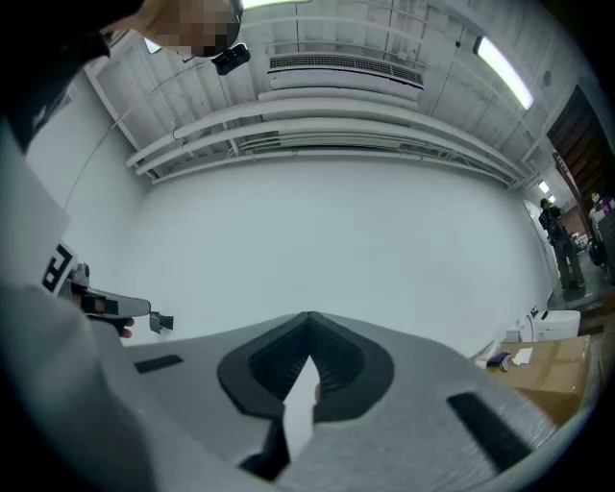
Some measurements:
Q: In the actual world, pixel (258, 209) is how far from pixel (331, 154) in inches?
A: ~31.8 inches
Q: Estimate how far pixel (184, 179) lies from pixel (326, 135) in the physical scene. Use inches.
A: ~64.2 inches
Q: Pixel (333, 139) is how far from the camera in inches?
A: ~45.9 inches
Q: Checking: how far is pixel (258, 209) from my camera right now in inches?
A: ~41.7 inches
Q: does pixel (331, 154) exceed 60 inches in distance from the camera
Return a boolean.
A: False
